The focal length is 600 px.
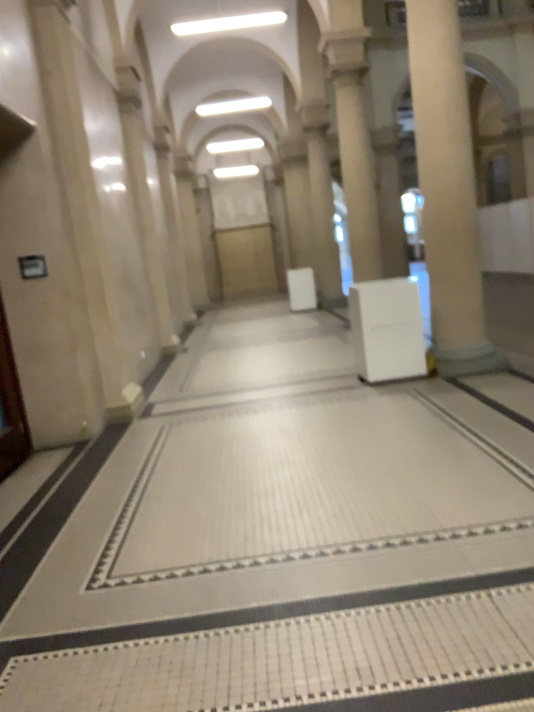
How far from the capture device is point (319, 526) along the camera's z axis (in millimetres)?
3133

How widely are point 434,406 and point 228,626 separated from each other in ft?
10.2

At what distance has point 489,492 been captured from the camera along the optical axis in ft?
10.6

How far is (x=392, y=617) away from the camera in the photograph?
7.53 ft

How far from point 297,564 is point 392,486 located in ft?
3.11

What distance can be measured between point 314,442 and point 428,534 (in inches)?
66.0

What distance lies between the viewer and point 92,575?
2.93 m

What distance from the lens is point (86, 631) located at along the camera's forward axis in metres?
2.47

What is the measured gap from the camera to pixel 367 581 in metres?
2.55

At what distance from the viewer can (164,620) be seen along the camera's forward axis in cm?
248

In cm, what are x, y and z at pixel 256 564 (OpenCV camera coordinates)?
(-6, 99, 283)

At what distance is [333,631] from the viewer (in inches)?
89.1

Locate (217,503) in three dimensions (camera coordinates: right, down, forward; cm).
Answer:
(-31, 90, 362)

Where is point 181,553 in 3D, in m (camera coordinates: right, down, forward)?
(-0.44, 1.01, 3.04)

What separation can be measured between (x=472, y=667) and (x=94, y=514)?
7.94 feet

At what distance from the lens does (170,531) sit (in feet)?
10.9
